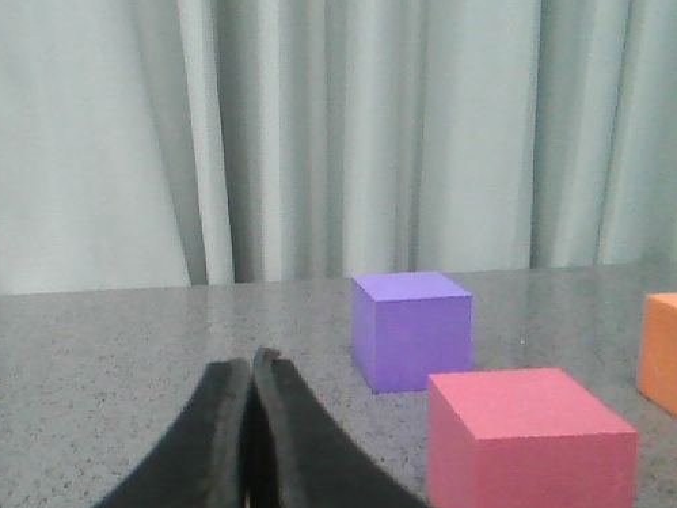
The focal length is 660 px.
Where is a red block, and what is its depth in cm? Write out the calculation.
Position in the image: (532, 459)
Endpoints: (427, 469), (633, 473)
Span in pixels = √((633 − 427)² + (473 − 469)²) = 206 px
Actual span ≈ 8.2 cm
Distance = focal length × actual span / span in pixels = 660 × 8.2 / 206 = 26.3 cm
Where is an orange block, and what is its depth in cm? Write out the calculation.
Position in the image: (661, 323)
Endpoints: (659, 294), (659, 404)
Span in pixels = 404 − 294 = 110 px
Actual span ≈ 6.3 cm
Distance = focal length × actual span / span in pixels = 660 × 6.3 / 110 = 37.8 cm
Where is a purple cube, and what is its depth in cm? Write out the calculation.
Position in the image: (411, 317)
Endpoints: (352, 331), (471, 331)
Span in pixels = 471 − 352 = 119 px
Actual span ≈ 7.8 cm
Distance = focal length × actual span / span in pixels = 660 × 7.8 / 119 = 43.3 cm
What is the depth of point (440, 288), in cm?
42.0
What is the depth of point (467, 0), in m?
0.634
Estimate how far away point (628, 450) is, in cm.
24.2
